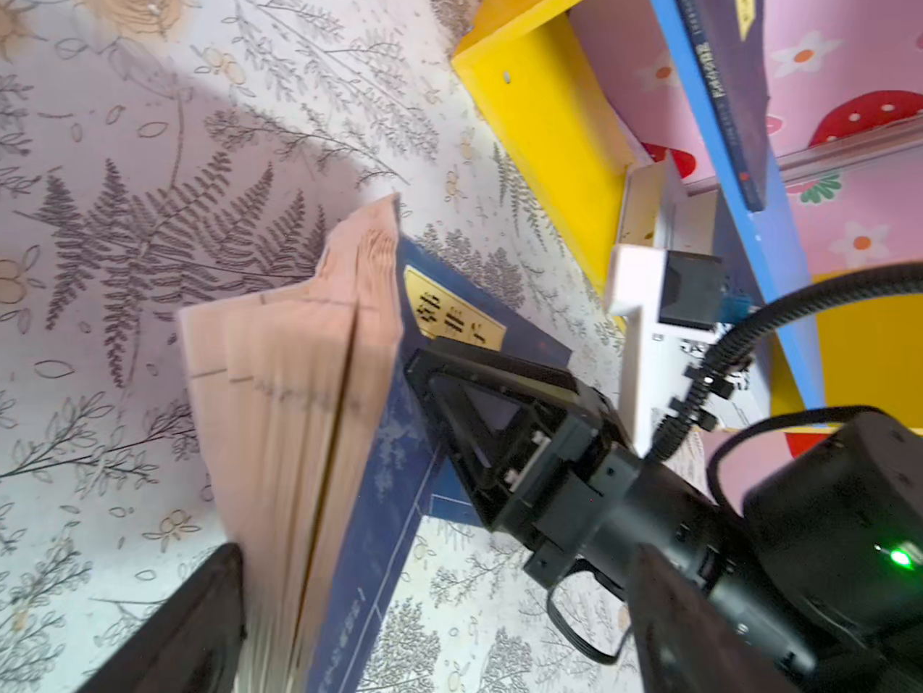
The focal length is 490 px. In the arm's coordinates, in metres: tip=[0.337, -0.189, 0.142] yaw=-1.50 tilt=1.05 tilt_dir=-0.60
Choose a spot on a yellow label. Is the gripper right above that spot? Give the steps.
Yellow label: pixel (448, 316)
Going straight down, the gripper lands at: (173, 514)
Offset right in the image: about 0.132 m
Offset up in the image: about 0.090 m
Image right, in the arm's axes = (cos(yaw), sin(yaw)) = (cos(-1.50), sin(-1.50)) = (0.071, -0.997)
Image up, in the arm's axes = (-sin(yaw), cos(yaw)) = (0.997, 0.071)
Move = offset right * image right + offset up * image up = 0.132 * (0.071, -0.997) + 0.090 * (0.997, 0.071) = (0.099, -0.125) m
Goal = tip + move = (0.337, -0.189) + (0.099, -0.125) = (0.436, -0.314) m
Distance to move = sqrt(0.099^2 + (-0.125)^2) = 0.159 m
Lined up (within 0.02 m)? 0.159 >= 0.02, so no
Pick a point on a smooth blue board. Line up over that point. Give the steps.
Smooth blue board: pixel (766, 253)
Going straight down, the gripper lands at: (173, 514)
Offset right in the image: about 0.375 m
Offset up in the image: about 0.160 m
Image right, in the arm's axes = (cos(yaw), sin(yaw)) = (cos(-1.50), sin(-1.50)) = (0.071, -0.997)
Image up, in the arm's axes = (-sin(yaw), cos(yaw)) = (0.997, 0.071)
Move = offset right * image right + offset up * image up = 0.375 * (0.071, -0.997) + 0.160 * (0.997, 0.071) = (0.186, -0.363) m
Goal = tip + move = (0.337, -0.189) + (0.186, -0.363) = (0.523, -0.552) m
Distance to move = sqrt(0.186^2 + (-0.363)^2) = 0.408 m
Lined up before moving (within 0.02 m)? 0.408 >= 0.02, so no
